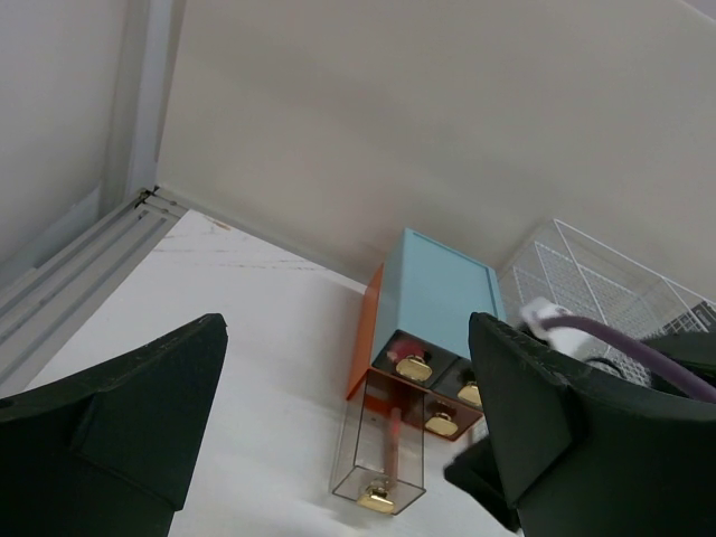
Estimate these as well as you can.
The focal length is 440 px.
> Should you shift left or right to be lined up with the drawer box located at column 442, row 297?
A. right
B. left
A
> how far till the fingertips are even with the drawer box located at column 442, row 297
A. 50.4 centimeters
B. 12.6 centimeters
C. 25.2 centimeters
C
